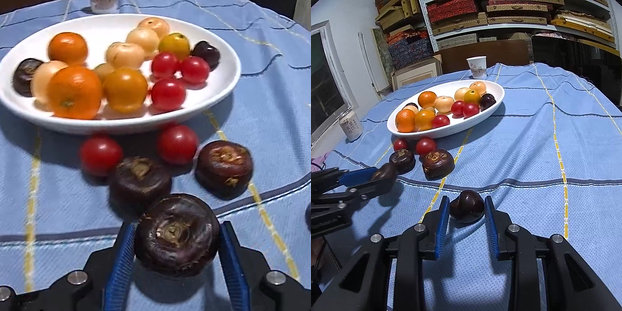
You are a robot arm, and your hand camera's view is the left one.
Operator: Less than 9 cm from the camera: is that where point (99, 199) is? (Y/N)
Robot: N
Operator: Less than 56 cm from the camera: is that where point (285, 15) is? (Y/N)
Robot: N
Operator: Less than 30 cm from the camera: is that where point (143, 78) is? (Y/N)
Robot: Y
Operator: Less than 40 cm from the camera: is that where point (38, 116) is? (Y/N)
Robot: Y
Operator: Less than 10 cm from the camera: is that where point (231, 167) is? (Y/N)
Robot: N
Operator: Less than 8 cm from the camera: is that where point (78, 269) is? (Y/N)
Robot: N
